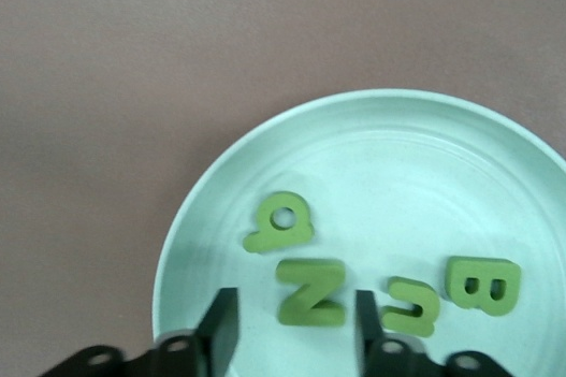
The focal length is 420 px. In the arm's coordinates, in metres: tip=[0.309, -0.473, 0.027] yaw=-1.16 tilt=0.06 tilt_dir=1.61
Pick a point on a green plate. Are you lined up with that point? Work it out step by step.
Green plate: at (412, 178)
Spot straight below the gripper: (302, 300)
Gap right in the picture ≈ 0.050 m
Gap up in the picture ≈ 0.055 m
Picture right, in the arm's axes = (cos(yaw), sin(yaw)) = (cos(-1.16), sin(-1.16)) = (0.399, -0.917)
Picture up, in the arm's axes = (-sin(yaw), cos(yaw)) = (0.917, 0.399)
Move = gap right × picture right + gap up × picture up = 0.050 × (0.399, -0.917) + 0.055 × (0.917, 0.399) = (0.070, -0.024) m
New position = tip + move = (0.309, -0.473) + (0.070, -0.024) = (0.379, -0.497) m
Length of the move = √(0.070² + (-0.024)²) = 0.074 m
Lined up (within 0.02 m)? 0.074 ≥ 0.02, so no
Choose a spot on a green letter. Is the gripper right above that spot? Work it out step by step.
Green letter: at (320, 277)
Spot straight below the gripper: (302, 300)
Gap right in the picture ≈ 0.008 m
Gap up in the picture ≈ 0.011 m
Picture right, in the arm's axes = (cos(yaw), sin(yaw)) = (cos(-1.16), sin(-1.16)) = (0.399, -0.917)
Picture up, in the arm's axes = (-sin(yaw), cos(yaw)) = (0.917, 0.399)
Move = gap right × picture right + gap up × picture up = 0.008 × (0.399, -0.917) + 0.011 × (0.917, 0.399) = (0.013, -0.003) m
New position = tip + move = (0.309, -0.473) + (0.013, -0.003) = (0.322, -0.476) m
Length of the move = √(0.013² + (-0.003)²) = 0.013 m
Lined up (within 0.02 m)? 0.013 < 0.02, so yes
